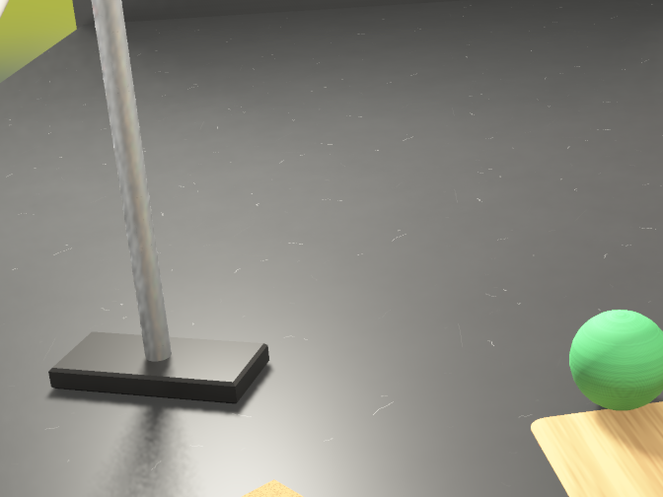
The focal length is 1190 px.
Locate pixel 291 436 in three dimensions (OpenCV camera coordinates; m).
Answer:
(-0.023, 0.107, 0.683)

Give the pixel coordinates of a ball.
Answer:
[621,360]

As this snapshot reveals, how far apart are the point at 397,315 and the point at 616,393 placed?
20.7 centimetres

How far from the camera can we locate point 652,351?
0.65 meters

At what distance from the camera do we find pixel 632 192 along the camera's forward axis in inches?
40.11

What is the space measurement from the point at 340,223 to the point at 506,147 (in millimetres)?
244

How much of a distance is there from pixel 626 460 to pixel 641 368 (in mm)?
51

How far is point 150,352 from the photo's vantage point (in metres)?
0.75

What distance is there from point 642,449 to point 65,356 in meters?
0.36

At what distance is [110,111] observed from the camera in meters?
0.70

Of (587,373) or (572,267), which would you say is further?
(572,267)

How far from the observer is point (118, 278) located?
0.93 m

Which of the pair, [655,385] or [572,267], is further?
[572,267]

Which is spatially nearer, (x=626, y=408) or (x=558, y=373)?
(x=626, y=408)

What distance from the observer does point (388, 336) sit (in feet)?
2.61

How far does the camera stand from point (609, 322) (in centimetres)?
66.1

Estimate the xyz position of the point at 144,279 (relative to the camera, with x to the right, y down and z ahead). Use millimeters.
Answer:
(-115, 19, 733)

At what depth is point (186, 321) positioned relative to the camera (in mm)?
842
